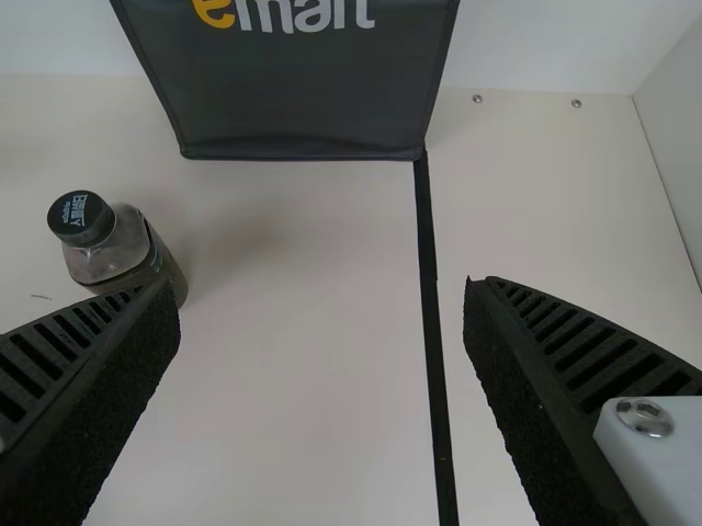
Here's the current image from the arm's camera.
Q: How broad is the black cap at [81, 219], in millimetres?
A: 40 millimetres.
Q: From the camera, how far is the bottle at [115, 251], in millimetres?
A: 327 millimetres.
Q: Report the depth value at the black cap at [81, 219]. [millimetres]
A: 300 millimetres.
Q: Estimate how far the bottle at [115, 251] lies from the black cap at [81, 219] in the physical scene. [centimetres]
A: 3.6 centimetres.
